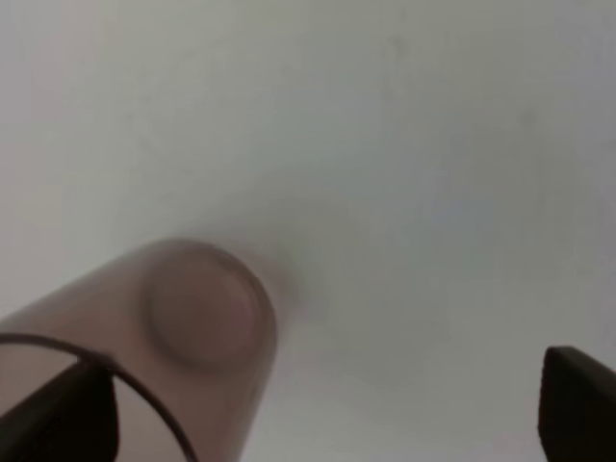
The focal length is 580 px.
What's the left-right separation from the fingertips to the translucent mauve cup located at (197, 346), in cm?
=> Left 4 cm.
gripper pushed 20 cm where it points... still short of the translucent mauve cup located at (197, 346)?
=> No.
